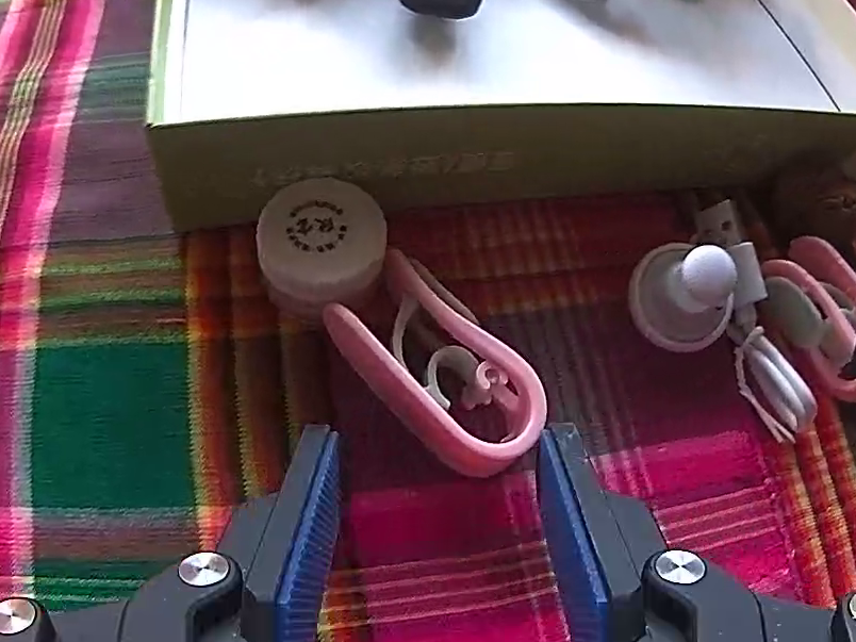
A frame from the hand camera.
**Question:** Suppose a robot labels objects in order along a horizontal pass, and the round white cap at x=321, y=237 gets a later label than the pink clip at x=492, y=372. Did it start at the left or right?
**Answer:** right

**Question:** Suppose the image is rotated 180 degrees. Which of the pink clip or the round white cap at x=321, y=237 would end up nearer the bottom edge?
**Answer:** the round white cap

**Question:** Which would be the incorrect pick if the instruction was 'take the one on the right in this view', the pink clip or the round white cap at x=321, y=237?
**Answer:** the round white cap

